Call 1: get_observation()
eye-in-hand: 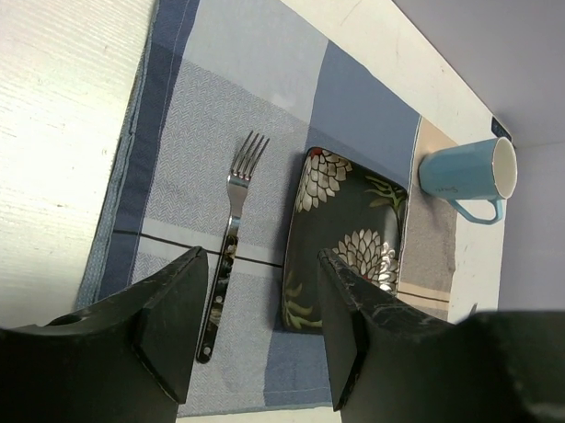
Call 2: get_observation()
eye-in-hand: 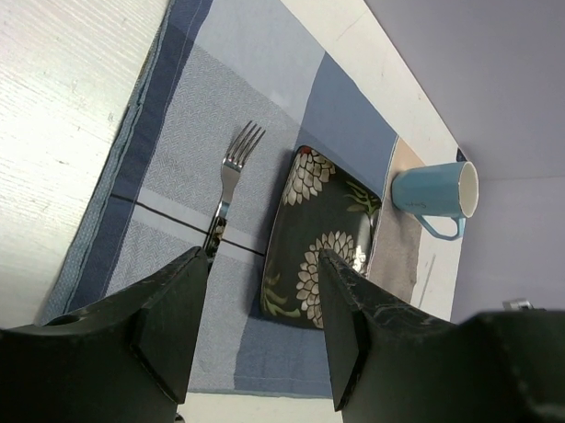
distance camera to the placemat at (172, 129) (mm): 313
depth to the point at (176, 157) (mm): 315
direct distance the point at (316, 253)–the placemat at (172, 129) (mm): 227
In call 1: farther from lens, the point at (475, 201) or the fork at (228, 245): point at (475, 201)
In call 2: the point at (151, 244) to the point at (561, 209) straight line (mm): 863
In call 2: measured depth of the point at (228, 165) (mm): 357
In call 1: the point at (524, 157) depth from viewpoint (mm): 834
